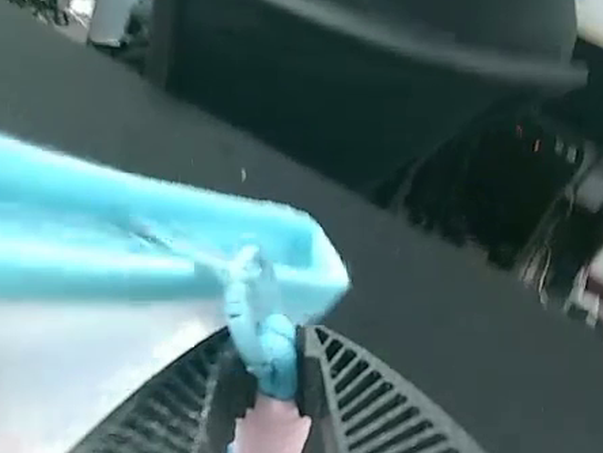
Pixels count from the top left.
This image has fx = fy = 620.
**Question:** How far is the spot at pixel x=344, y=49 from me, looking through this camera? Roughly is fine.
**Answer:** 58 centimetres

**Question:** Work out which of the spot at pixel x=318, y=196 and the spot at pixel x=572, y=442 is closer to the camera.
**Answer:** The spot at pixel x=572, y=442

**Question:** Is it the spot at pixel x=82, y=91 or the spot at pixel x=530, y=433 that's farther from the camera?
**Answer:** The spot at pixel x=82, y=91

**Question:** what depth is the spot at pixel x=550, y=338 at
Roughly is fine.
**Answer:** 42 centimetres

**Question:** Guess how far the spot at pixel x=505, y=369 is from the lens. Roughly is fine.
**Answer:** 39 centimetres

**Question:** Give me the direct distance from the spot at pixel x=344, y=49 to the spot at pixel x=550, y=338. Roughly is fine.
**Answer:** 32 centimetres

